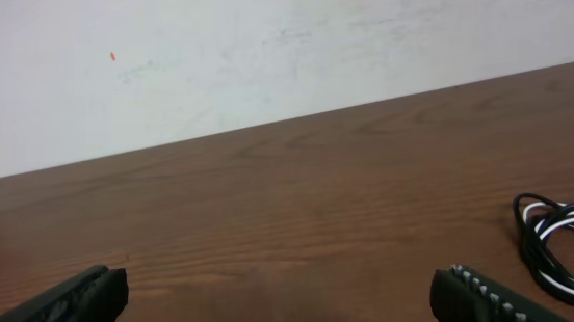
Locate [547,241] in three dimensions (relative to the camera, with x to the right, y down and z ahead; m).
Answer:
(0.232, 0.072, 0.302)

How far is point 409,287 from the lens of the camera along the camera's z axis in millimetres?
283

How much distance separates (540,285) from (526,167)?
0.180m

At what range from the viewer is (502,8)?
58.7cm

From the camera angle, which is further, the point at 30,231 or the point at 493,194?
the point at 30,231

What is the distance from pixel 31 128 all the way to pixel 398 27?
65.3cm

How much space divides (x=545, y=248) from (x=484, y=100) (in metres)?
0.361

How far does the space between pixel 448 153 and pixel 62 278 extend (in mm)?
484

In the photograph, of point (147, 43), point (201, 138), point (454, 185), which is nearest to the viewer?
point (454, 185)

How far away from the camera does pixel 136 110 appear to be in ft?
1.907

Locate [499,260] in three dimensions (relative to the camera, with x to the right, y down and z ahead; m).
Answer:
(0.184, 0.086, 0.292)

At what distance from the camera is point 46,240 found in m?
0.419

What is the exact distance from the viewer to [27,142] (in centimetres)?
58.2

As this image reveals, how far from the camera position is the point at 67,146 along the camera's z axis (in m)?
0.594

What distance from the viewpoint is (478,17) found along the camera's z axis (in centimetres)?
58.8

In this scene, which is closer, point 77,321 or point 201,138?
point 77,321

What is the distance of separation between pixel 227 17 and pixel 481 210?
44.5 cm

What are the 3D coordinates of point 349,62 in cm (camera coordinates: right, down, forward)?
(10.9, -17.1, 59.2)

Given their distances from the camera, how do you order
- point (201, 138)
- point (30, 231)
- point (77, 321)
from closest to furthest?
1. point (77, 321)
2. point (30, 231)
3. point (201, 138)

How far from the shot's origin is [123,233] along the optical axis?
0.407 m

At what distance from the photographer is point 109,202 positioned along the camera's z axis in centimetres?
47.4

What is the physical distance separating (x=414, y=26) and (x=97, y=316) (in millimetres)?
625

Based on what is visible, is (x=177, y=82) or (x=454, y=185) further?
(x=177, y=82)
